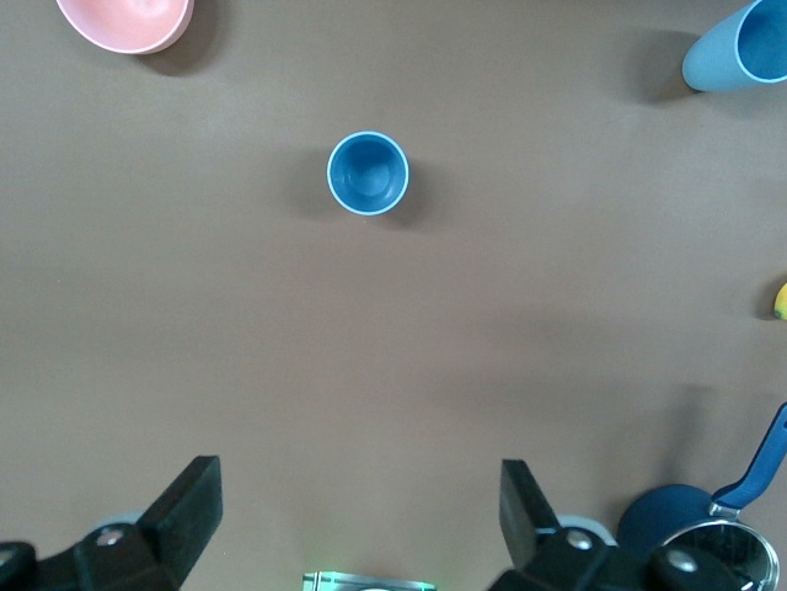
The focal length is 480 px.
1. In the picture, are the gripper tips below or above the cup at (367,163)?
below
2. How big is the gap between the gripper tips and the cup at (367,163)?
44.9 cm
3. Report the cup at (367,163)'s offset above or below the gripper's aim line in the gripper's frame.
17.0 cm up
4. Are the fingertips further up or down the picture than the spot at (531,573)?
up
